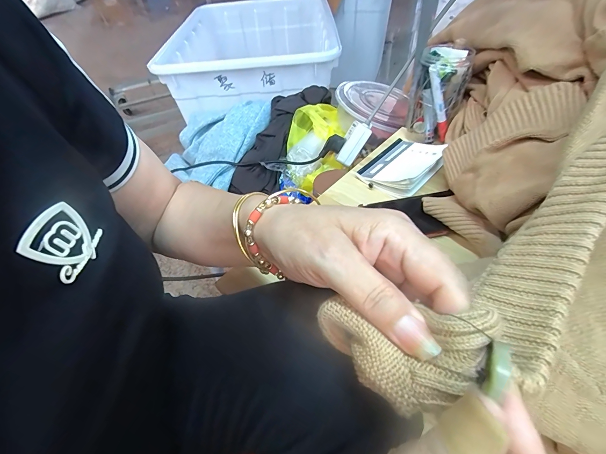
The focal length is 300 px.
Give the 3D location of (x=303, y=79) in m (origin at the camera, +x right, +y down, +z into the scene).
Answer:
(0.003, -0.559, 1.127)

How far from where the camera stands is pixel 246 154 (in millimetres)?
739

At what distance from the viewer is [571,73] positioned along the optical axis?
351 mm

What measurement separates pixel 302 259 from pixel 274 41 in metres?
1.901

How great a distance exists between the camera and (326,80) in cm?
113.6

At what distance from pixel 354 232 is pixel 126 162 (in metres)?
0.201

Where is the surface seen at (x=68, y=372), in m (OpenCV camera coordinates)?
(-0.130, 0.081, 0.166)

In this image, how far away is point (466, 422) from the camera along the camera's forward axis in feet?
0.335

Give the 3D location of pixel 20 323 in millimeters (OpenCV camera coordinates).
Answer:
(-143, 49, 151)

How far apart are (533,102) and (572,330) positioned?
0.952 feet

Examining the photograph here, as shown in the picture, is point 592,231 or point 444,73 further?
point 444,73

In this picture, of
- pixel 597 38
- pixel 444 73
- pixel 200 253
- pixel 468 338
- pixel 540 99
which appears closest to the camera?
pixel 468 338

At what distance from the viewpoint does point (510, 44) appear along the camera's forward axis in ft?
1.314

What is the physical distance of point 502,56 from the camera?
0.436 m

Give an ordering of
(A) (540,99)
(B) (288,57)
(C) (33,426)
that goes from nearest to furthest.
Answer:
(C) (33,426)
(A) (540,99)
(B) (288,57)

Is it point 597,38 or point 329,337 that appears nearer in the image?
point 329,337

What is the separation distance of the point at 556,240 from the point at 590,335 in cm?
11.0

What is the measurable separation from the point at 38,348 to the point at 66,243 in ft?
0.182

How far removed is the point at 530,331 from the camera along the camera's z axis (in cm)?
14.4

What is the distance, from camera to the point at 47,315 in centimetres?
16.0

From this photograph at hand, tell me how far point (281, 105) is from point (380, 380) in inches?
30.23

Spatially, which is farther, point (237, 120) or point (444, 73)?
point (237, 120)

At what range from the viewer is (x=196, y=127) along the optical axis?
79.1cm
